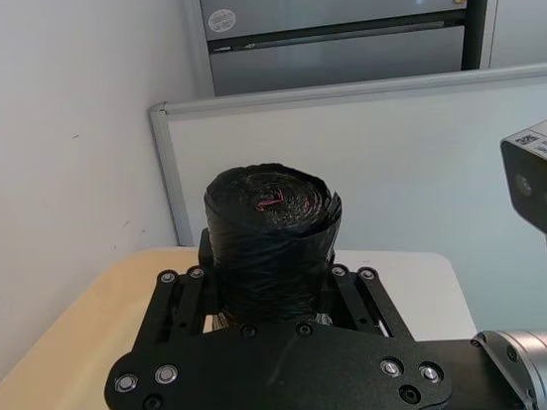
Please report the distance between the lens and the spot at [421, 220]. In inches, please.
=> 30.6
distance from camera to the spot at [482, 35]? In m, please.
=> 0.954
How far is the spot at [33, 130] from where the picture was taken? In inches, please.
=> 18.2
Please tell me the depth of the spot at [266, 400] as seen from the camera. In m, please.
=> 0.100
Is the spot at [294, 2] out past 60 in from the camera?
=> No
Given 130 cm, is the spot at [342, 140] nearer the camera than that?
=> Yes
